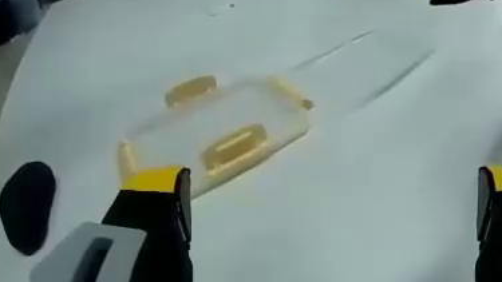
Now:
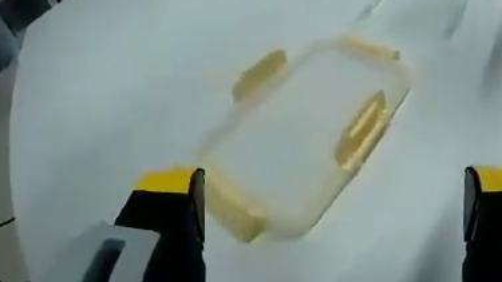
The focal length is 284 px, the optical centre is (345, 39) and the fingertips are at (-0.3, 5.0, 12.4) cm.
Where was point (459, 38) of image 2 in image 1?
[385, 99]
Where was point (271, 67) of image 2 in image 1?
[200, 88]
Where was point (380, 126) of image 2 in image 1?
[258, 154]
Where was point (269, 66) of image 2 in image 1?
[198, 86]
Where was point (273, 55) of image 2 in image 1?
[204, 79]
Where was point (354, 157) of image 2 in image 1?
[220, 168]
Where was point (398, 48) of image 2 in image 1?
[310, 98]
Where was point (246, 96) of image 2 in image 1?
[177, 106]
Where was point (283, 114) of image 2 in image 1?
[197, 126]
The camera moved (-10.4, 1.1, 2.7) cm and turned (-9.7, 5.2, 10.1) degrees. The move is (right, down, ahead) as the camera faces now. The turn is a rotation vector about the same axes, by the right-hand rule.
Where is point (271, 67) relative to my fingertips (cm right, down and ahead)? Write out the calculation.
In image 1: (200, 88)
Lens distortion: too large to triangulate
Estimated depth ≈ 22.8 cm
Right of the camera ≈ -6.2 cm
Down from the camera ≈ 2.3 cm
Offset = (right, down, depth) - fingertips = (-6.2, 2.3, 22.8) - (-0.3, 5.0, 12.4) = (-5.9, -2.7, 10.4) cm
Between the fingers? no
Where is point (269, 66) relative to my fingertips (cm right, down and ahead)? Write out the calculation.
In image 1: (198, 86)
Lens distortion: too large to triangulate
Estimated depth ≈ 22.6 cm
Right of the camera ≈ -6.2 cm
Down from the camera ≈ 2.2 cm
Offset = (right, down, depth) - fingertips = (-6.2, 2.2, 22.6) - (-0.3, 5.0, 12.4) = (-5.9, -2.8, 10.2) cm
Between the fingers? no
